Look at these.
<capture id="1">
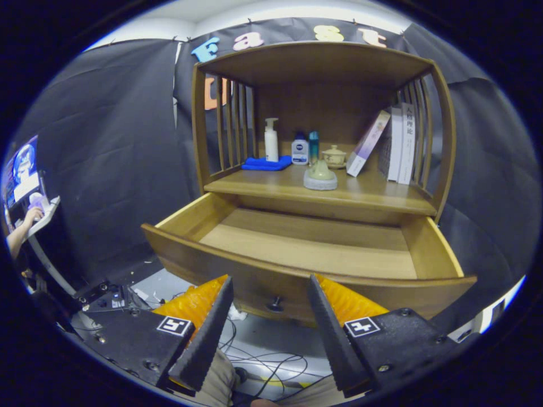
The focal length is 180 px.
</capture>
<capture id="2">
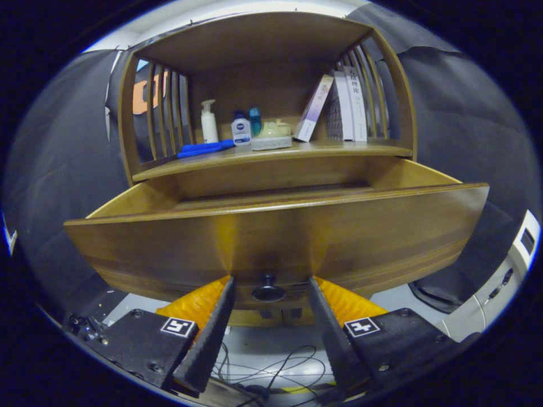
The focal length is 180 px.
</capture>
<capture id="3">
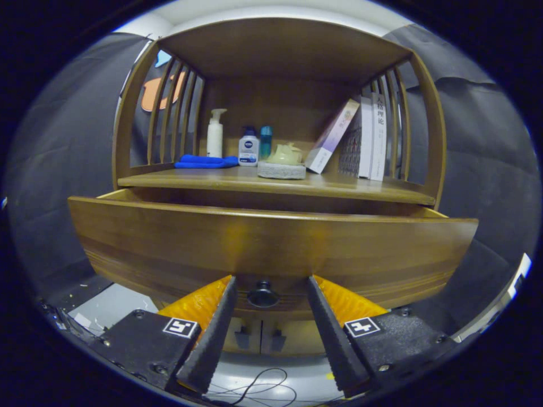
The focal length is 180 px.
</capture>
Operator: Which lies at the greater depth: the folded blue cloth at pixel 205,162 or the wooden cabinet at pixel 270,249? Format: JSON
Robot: {"estimate": "folded blue cloth"}
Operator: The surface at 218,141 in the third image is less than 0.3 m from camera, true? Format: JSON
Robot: {"estimate": false}
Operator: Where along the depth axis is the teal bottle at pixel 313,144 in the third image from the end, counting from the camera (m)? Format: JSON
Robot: {"estimate_m": 0.602}
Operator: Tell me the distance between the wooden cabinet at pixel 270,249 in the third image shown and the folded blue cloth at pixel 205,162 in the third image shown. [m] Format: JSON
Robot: {"estimate_m": 0.372}
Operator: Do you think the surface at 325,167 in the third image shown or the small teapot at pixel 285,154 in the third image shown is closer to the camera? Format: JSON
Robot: {"estimate": "small teapot at pixel 285,154 in the third image shown"}
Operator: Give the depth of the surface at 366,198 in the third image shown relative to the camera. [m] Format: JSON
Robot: {"estimate_m": 0.212}
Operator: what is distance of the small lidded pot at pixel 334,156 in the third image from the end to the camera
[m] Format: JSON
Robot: {"estimate_m": 0.549}
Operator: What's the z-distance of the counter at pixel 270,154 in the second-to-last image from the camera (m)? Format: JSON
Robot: {"estimate_m": 0.271}
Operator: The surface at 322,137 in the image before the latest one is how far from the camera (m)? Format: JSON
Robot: {"estimate_m": 0.567}
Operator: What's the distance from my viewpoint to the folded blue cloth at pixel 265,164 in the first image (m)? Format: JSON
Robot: {"estimate_m": 0.588}
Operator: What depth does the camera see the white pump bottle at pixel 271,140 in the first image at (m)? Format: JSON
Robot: {"estimate_m": 0.610}
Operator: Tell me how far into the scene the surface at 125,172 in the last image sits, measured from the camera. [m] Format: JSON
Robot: {"estimate_m": 0.252}
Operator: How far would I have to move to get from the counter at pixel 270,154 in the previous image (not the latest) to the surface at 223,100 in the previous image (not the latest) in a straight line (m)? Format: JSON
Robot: {"estimate_m": 0.456}
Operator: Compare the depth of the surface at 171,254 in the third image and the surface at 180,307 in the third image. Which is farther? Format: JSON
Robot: {"estimate": "surface at 171,254 in the third image"}
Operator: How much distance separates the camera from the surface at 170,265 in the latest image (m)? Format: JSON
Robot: {"estimate_m": 0.147}
